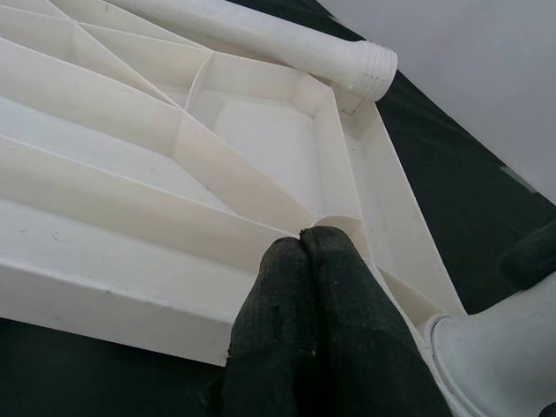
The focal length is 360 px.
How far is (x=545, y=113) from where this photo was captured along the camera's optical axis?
0.54 meters

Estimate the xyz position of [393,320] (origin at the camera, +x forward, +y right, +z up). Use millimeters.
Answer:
(64, 21, -20)

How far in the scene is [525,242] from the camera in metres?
0.16

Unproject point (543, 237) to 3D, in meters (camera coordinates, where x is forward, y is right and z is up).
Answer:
(0.156, 0.116, -0.013)

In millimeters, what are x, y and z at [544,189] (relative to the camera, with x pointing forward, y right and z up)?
(551, 411, 29)

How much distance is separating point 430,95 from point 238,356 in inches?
28.13

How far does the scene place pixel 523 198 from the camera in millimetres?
529

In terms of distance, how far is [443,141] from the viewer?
56.5cm

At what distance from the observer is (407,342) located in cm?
6.1

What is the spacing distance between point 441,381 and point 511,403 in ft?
0.09

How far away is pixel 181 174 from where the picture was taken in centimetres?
17.6

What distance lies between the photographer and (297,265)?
0.07 meters

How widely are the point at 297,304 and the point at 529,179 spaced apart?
2.098 ft

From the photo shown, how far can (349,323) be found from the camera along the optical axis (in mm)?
61

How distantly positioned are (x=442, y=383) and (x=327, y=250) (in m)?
0.13

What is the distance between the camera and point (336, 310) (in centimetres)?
6.3
